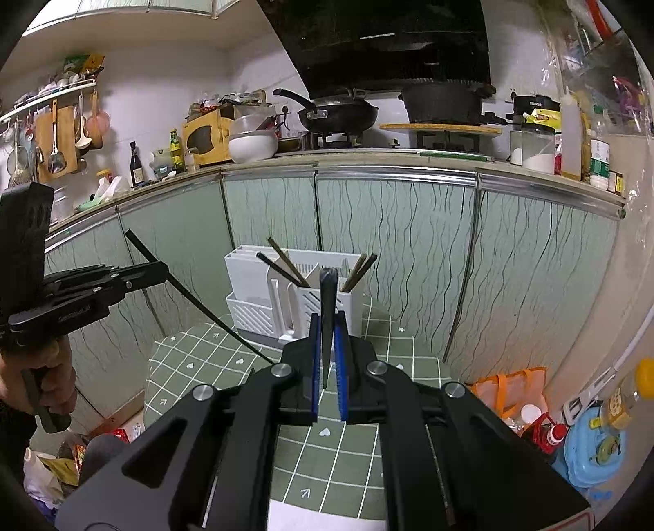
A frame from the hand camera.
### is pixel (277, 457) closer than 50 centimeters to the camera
yep

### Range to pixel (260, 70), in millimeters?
Somewhere near 1214 millimeters.

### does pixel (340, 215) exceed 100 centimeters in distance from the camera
nope

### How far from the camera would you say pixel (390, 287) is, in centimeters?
Roughly 73.0 centimeters.

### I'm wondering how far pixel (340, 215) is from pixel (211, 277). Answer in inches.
Estimated: 24.3 inches.

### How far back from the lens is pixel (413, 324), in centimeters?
It's 73.8 centimeters away.

